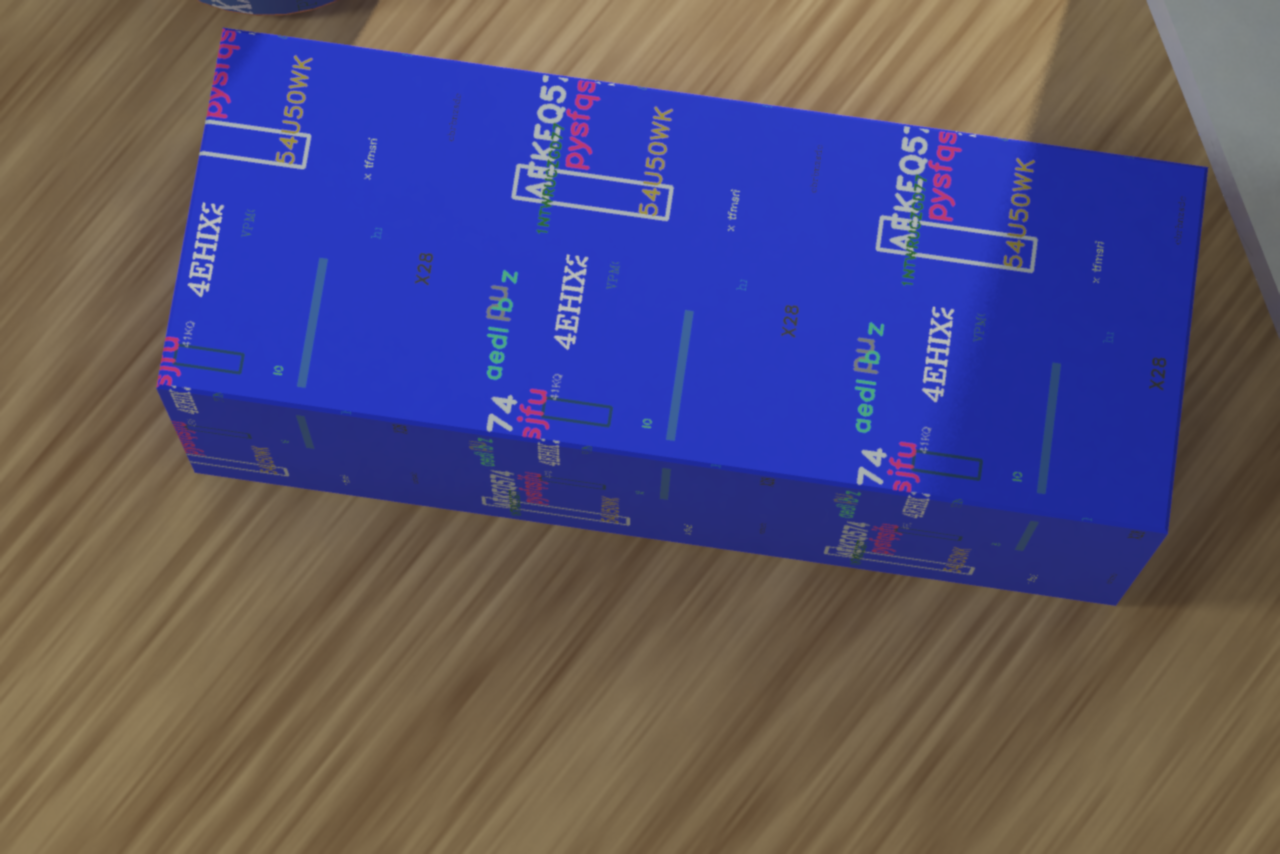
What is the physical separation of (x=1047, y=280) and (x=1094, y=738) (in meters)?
0.110

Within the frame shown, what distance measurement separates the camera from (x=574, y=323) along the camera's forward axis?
27.84 inches

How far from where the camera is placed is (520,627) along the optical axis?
0.766m

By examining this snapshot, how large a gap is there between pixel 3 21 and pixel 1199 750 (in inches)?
12.22

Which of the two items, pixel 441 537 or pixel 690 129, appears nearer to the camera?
pixel 690 129

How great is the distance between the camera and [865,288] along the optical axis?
710mm

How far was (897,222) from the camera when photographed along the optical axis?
2.340ft

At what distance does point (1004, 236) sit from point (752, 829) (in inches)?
5.51

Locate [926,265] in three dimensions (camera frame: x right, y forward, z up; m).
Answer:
(0.057, 0.711, 0.032)

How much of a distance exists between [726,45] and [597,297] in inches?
4.43

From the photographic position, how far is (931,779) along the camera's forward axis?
0.759 m

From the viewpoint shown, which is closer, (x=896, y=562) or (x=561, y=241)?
(x=561, y=241)

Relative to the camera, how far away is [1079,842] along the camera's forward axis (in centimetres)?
75.6

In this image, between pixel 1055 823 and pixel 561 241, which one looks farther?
pixel 1055 823

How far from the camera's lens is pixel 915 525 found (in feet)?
2.372

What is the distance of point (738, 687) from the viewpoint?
0.763 metres

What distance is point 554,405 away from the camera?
2.306 ft

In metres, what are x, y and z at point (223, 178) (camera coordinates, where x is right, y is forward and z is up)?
(-0.084, 0.714, 0.050)

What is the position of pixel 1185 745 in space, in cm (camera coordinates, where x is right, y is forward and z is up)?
(11.7, 76.2, -6.8)

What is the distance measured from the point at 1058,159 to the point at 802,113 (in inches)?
2.07

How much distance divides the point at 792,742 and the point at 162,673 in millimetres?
136
